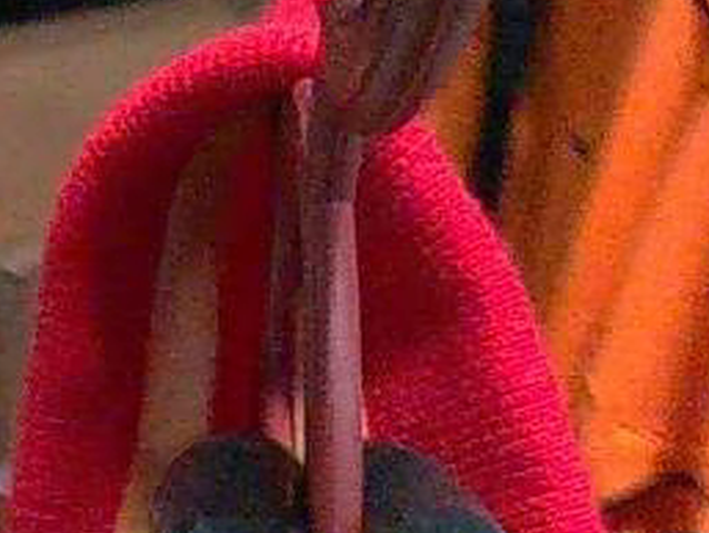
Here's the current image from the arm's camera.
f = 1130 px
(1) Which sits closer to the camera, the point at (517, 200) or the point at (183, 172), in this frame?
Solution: point at (183, 172)
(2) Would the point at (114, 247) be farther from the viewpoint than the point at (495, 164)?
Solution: No.
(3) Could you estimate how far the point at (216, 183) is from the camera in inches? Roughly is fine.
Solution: 5
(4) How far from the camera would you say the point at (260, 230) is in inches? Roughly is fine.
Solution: 5
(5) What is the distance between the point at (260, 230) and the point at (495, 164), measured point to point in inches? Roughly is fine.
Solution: 21
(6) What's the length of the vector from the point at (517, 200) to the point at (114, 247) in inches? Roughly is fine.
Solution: 21
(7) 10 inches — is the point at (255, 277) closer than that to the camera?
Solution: Yes.
